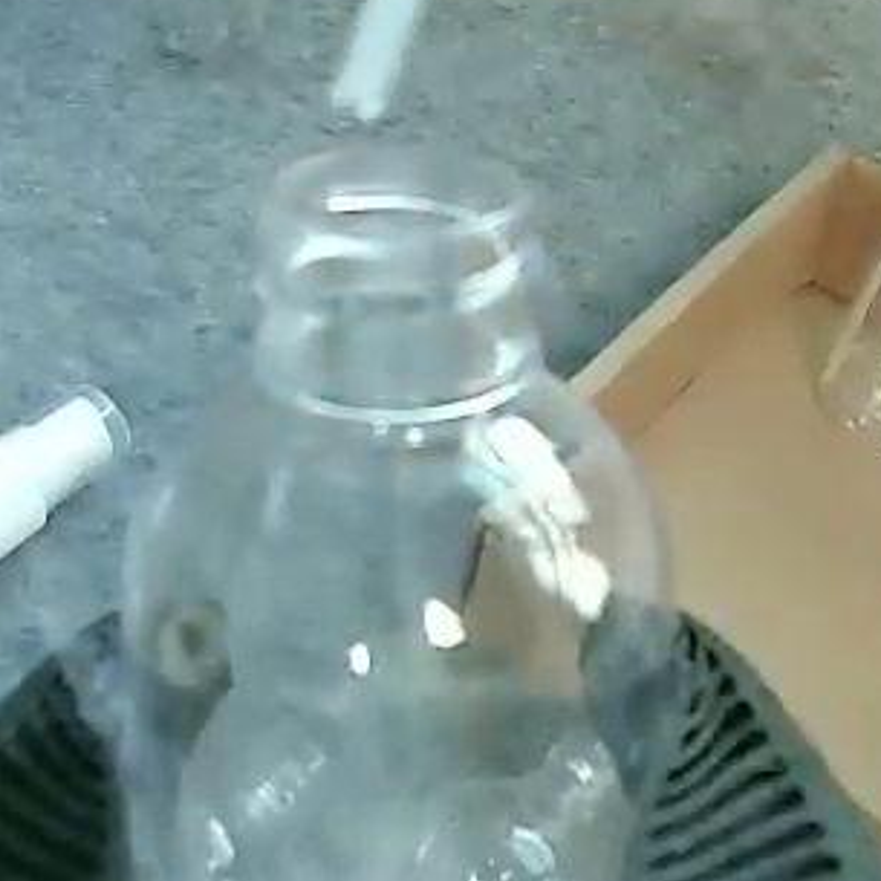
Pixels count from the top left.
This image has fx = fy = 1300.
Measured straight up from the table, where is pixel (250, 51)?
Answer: 0.0 inches.
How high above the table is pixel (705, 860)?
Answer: 5.5 inches.
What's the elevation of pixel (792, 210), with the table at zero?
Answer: 1.5 inches.
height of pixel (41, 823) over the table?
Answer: 5.3 inches.
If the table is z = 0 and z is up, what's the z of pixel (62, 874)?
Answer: 5.3 inches.
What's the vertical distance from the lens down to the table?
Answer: 9.0 inches.
